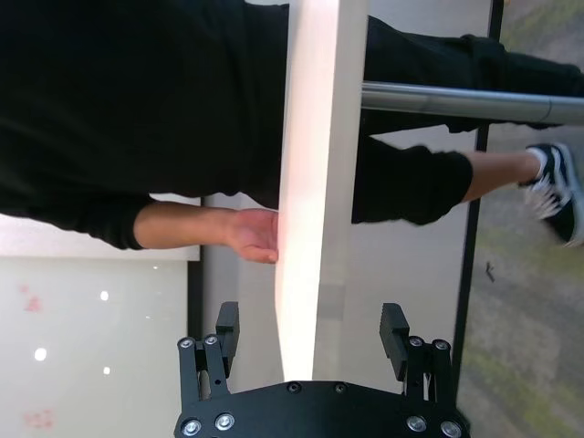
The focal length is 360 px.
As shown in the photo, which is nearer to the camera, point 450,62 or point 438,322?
point 450,62

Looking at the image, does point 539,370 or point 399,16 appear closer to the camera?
point 539,370

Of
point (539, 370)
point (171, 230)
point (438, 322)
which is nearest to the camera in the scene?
point (171, 230)

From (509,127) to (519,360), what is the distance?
746 millimetres

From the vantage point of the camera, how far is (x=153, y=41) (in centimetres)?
45.8

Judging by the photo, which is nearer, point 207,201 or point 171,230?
point 171,230

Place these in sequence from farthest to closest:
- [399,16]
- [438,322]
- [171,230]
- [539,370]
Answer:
1. [438,322]
2. [399,16]
3. [539,370]
4. [171,230]

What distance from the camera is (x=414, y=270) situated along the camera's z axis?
1347 millimetres

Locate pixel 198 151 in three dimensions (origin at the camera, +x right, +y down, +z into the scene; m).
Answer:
(-0.139, -0.110, 0.558)

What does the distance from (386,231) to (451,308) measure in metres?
0.421

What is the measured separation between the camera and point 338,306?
0.192 metres

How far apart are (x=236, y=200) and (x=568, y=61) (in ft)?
3.366

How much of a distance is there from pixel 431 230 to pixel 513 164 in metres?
0.502

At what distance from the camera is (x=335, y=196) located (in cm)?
18.6

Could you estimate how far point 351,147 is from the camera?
0.610 ft

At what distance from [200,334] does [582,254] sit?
116.5cm

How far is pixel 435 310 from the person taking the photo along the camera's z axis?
1385 mm

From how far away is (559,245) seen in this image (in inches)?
37.96

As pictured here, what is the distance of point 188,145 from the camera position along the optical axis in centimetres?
54.2

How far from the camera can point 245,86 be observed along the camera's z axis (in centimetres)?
53.1

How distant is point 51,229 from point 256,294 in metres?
0.711

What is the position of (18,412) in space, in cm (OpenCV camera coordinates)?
(-94.8, 67.0, 125.2)

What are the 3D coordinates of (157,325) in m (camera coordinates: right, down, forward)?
(-0.461, 0.362, 1.260)
